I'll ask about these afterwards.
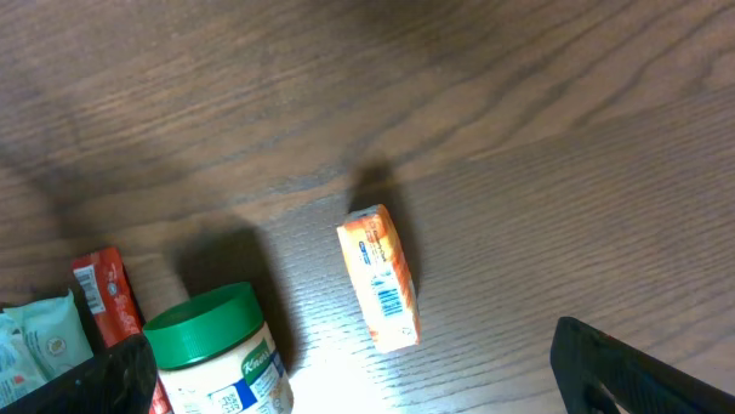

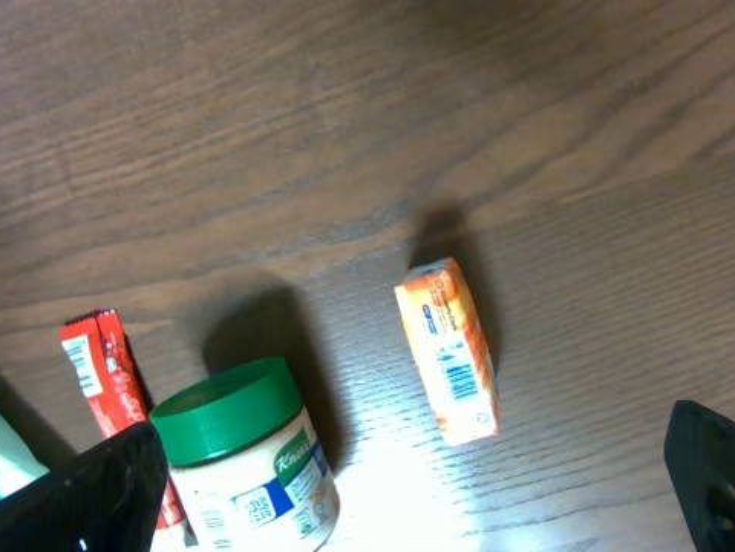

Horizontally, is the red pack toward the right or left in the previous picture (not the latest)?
left
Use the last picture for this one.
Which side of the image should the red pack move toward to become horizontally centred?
right
